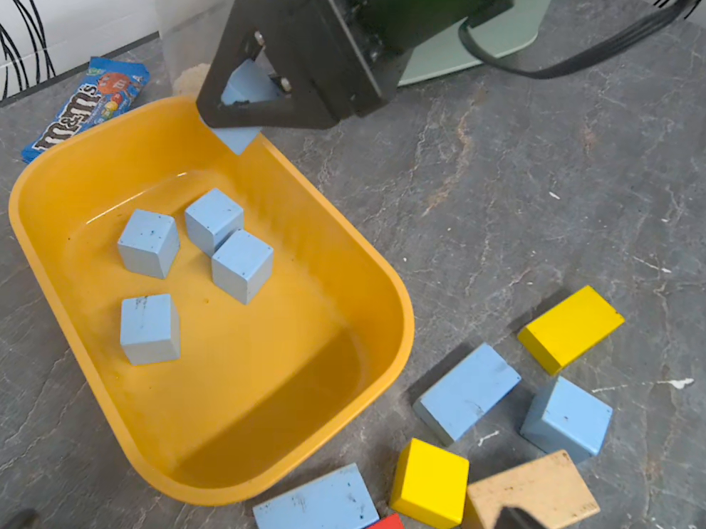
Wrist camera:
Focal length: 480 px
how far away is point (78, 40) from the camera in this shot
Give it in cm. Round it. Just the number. 45
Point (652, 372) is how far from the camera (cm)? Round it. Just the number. 35
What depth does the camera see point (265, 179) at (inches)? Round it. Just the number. 13
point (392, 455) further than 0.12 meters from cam Yes.
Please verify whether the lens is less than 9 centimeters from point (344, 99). No.
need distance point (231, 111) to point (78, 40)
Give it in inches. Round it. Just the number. 14
